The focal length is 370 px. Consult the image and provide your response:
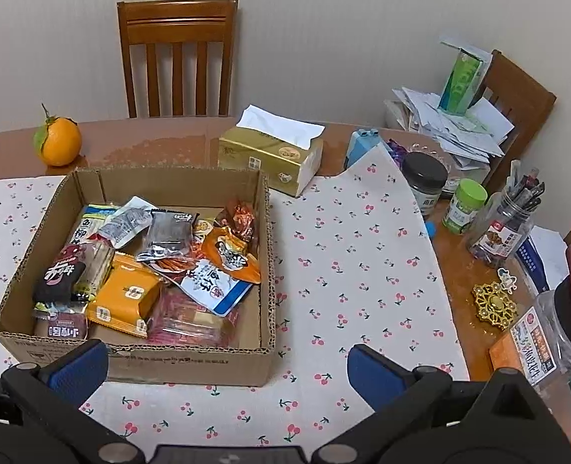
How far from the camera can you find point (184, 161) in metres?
0.57

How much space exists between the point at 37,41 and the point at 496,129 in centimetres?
166.2

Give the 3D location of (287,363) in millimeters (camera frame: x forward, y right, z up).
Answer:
(360, 4, -132)

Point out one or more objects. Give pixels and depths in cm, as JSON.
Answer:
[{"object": "pen holder", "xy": [505, 226], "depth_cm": 45.9}, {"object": "silver packet", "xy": [169, 231], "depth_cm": 39.2}]

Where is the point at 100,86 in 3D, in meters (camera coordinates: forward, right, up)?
(1.184, -0.661, 0.556)

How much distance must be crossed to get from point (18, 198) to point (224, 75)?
858 mm

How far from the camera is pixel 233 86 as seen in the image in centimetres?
128.9

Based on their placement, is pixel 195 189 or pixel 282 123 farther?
pixel 282 123

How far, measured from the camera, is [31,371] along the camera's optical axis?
7.5cm

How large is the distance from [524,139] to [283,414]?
1250mm

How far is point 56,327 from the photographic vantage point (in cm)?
30.8

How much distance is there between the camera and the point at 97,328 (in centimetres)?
33.1

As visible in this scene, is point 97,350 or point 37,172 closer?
point 97,350

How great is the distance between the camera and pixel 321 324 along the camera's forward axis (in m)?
0.40

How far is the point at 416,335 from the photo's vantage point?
0.40m

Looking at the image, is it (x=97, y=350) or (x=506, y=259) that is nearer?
(x=97, y=350)

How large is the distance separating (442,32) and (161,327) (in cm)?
141.1

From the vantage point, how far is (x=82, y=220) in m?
0.42
